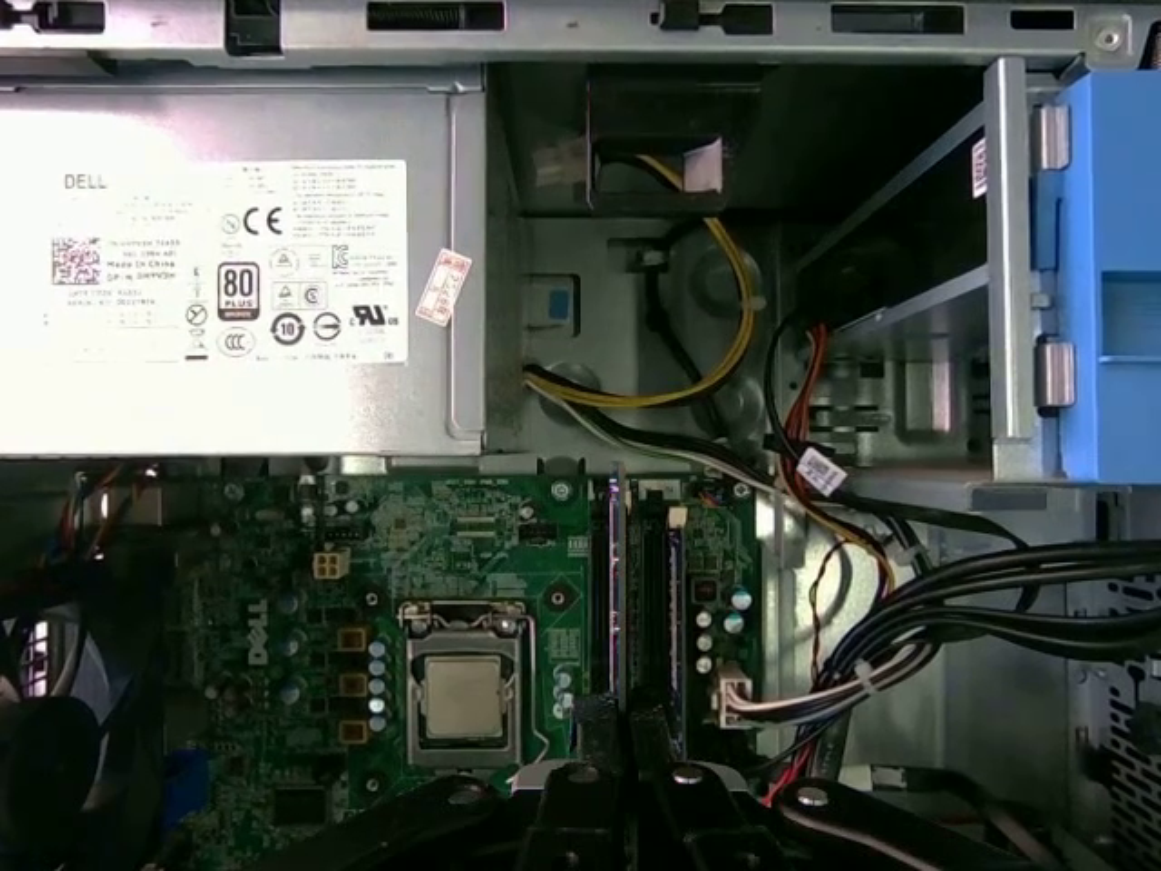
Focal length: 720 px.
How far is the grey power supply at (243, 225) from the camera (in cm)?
15.0
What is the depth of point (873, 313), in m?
0.221
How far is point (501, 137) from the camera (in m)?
0.178
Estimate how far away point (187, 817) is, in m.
0.286
